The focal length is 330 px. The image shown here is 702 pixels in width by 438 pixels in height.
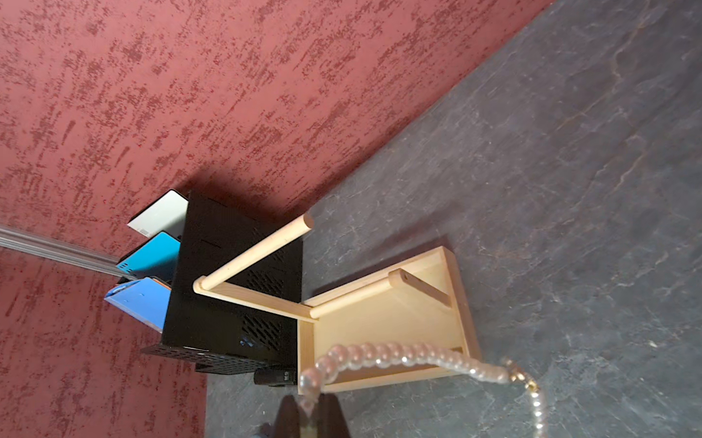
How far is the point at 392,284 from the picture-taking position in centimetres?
36.7

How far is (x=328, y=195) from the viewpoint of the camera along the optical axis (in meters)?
0.74

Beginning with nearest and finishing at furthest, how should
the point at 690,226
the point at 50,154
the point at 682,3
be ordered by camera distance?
the point at 690,226
the point at 682,3
the point at 50,154

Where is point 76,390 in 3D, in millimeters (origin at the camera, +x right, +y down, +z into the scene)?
(-597, 349, 628)

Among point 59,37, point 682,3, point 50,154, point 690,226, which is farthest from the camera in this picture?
point 50,154

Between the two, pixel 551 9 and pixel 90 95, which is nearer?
pixel 90 95

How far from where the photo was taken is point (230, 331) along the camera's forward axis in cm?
52.2

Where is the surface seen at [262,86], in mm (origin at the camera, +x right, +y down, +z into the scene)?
(-150, -204, 531)

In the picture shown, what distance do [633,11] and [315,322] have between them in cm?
61.7

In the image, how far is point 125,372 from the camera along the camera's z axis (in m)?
0.72

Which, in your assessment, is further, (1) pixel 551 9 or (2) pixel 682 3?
(1) pixel 551 9

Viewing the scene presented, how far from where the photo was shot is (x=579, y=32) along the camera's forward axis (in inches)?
19.77

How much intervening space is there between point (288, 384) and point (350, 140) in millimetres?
454

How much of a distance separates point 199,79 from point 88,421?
70.3 centimetres

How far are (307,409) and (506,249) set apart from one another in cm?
42.8

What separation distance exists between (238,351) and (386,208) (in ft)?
1.15

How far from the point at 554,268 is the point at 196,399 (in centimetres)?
86.3

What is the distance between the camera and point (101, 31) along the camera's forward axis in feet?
1.36

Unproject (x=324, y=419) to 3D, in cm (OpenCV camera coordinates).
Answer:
(-0.7, 4.7, 8.0)

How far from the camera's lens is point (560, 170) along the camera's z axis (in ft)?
1.49

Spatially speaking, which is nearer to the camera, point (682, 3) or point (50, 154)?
point (682, 3)

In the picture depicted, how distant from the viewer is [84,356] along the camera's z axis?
66.7cm

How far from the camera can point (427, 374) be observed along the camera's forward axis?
0.44m
